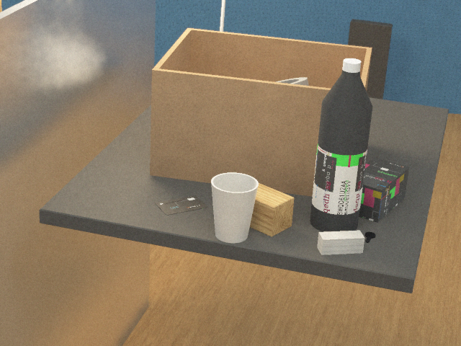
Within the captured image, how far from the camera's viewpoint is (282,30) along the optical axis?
171.15 inches

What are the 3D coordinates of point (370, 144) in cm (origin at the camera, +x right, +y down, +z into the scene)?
(31.0, -6.3, 209.0)

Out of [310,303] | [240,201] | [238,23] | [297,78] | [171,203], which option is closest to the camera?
[240,201]

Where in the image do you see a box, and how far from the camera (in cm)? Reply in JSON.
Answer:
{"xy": [382, 188], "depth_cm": 172.4}

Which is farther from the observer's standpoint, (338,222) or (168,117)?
(168,117)

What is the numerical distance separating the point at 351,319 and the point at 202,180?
113.0cm

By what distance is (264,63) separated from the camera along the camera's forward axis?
2.05m

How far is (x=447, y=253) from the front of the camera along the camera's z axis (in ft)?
10.60

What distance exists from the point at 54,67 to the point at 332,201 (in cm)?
64.1

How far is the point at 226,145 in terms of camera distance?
5.983 feet

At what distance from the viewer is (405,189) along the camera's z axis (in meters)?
1.83

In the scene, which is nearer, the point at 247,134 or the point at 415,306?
the point at 247,134

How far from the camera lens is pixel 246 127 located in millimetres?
1801

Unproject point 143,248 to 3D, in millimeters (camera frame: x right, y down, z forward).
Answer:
(-246, 214, 2682)

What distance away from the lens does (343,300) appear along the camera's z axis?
9.571 ft

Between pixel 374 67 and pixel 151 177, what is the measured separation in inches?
93.68

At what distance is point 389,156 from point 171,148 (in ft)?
1.62

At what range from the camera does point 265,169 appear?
1829 mm

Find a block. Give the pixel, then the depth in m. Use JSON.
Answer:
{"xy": [341, 242], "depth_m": 1.623}
